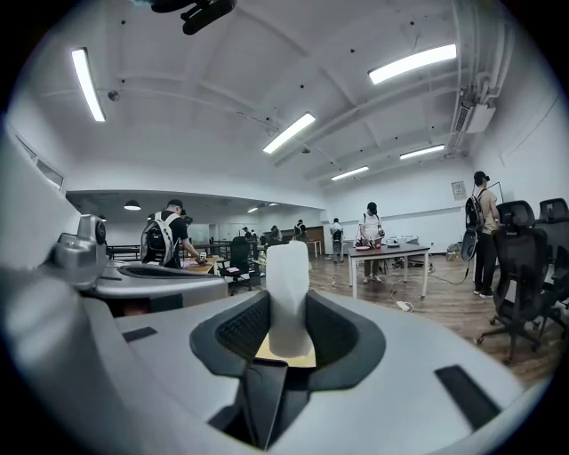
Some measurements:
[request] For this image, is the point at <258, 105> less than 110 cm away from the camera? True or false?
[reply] false
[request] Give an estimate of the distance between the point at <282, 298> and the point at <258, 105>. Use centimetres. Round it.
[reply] ~319 cm
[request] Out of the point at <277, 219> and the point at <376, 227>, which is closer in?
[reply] the point at <376, 227>
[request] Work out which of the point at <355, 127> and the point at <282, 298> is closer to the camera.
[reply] the point at <282, 298>
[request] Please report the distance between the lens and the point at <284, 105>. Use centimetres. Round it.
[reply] ~213 cm
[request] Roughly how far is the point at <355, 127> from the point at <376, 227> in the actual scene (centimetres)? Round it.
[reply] ~235 cm
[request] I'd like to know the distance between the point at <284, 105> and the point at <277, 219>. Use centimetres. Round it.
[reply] ~446 cm
